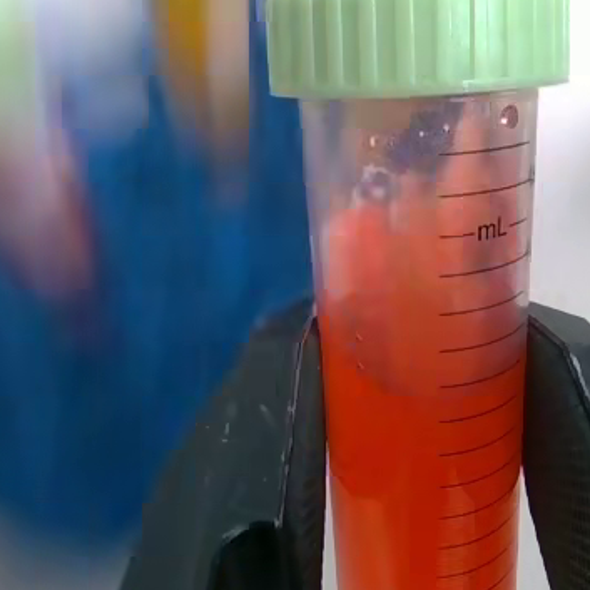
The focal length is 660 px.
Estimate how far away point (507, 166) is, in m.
0.072
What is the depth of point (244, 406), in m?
0.069
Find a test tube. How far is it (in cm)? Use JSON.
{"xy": [417, 69], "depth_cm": 6.5}
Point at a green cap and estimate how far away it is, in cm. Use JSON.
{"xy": [440, 29], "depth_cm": 6.4}
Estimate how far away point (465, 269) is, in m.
0.073
